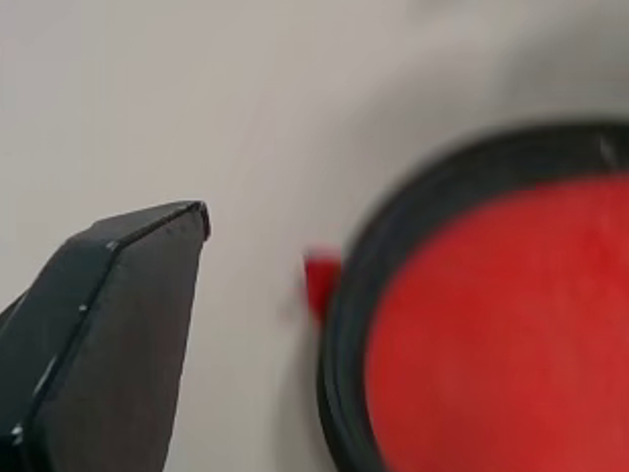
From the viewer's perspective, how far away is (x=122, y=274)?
78 millimetres

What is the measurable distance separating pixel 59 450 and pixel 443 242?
22.4cm

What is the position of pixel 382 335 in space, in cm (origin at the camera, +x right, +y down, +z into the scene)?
(2.1, 3.1, 25.3)

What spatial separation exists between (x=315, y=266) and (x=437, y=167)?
0.064 meters

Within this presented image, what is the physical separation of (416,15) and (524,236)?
0.202m

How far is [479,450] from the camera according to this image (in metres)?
0.221

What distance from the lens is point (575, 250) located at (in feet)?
0.877

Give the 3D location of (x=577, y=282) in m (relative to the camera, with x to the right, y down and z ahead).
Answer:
(0.086, 0.015, 0.258)

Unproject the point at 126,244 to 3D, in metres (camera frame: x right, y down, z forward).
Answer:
(-0.018, 0.001, 0.082)

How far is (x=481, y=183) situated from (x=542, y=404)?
0.095 m

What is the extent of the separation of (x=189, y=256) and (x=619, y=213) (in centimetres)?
21.4

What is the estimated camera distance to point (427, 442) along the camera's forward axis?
0.735ft

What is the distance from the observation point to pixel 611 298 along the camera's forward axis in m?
0.251

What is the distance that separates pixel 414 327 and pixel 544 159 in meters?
0.089

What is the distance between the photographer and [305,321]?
0.287 meters

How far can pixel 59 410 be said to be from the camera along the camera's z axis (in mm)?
65

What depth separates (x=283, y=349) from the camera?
27.9 centimetres

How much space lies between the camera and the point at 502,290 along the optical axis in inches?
10.26
